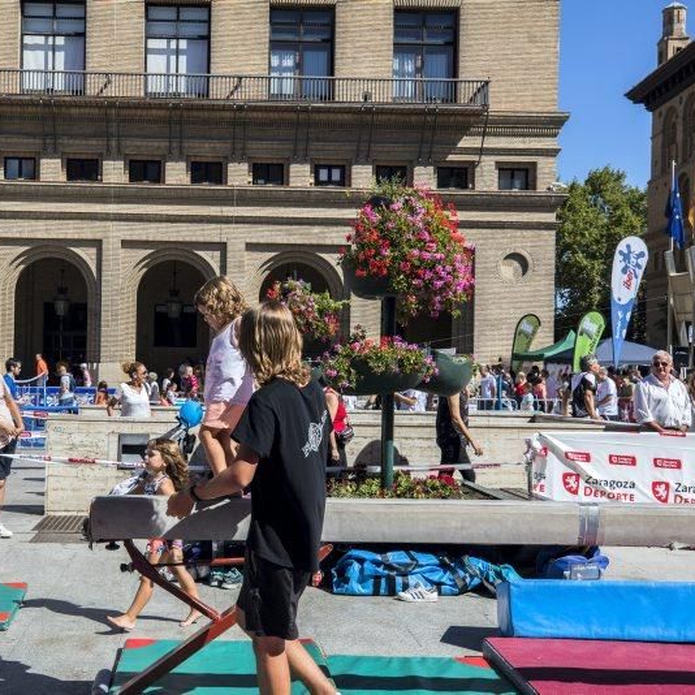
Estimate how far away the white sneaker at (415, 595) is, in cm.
762.9
